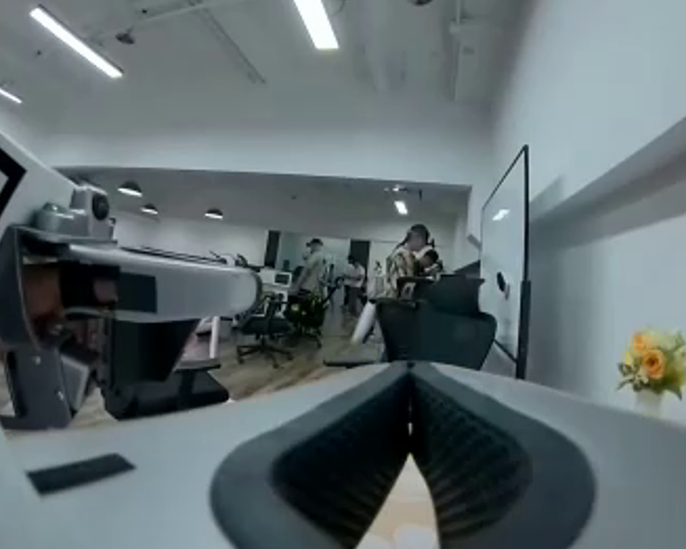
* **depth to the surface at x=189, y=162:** 3840 mm
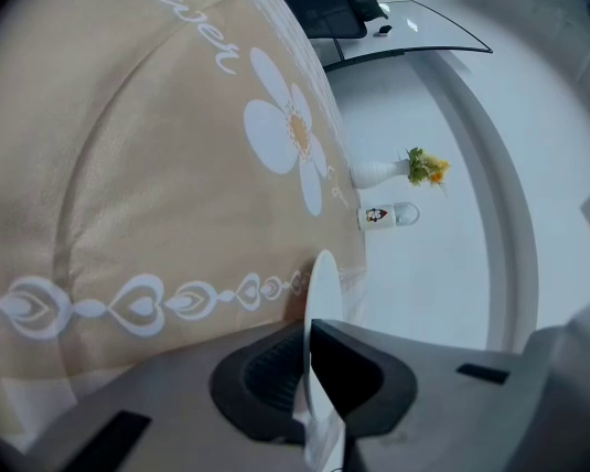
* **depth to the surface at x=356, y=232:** 464 mm
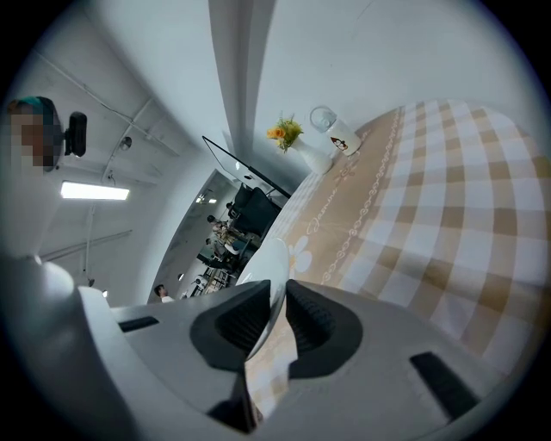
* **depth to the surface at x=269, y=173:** 1897 mm
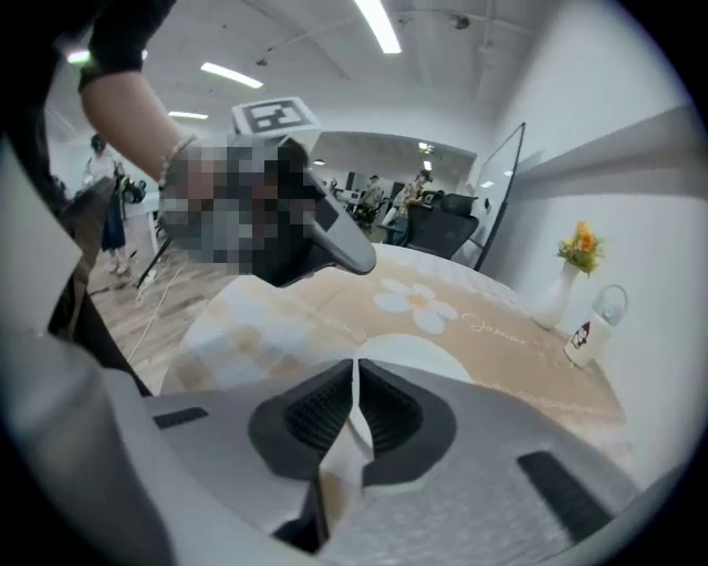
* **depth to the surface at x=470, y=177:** 2137 mm
